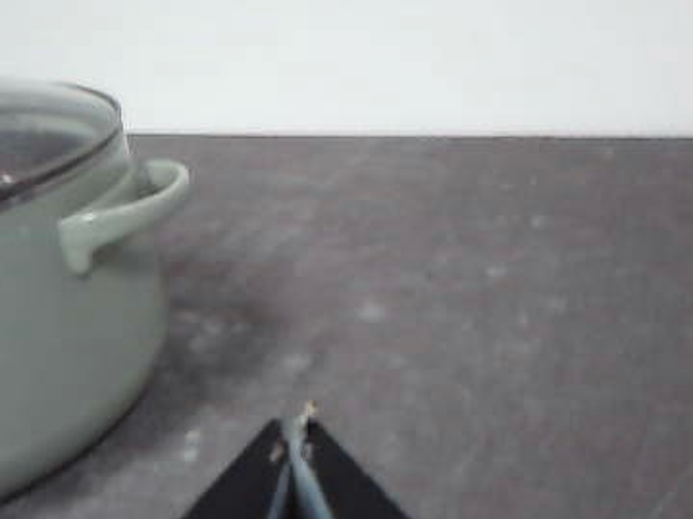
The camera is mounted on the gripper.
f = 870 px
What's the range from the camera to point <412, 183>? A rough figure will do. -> 69 centimetres.
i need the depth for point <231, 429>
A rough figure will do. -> 41 centimetres.
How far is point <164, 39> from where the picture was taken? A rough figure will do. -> 84 centimetres.
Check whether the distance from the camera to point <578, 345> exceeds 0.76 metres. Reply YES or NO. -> NO.
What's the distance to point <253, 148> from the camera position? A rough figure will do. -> 81 centimetres.
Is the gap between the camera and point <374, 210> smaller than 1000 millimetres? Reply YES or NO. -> YES.
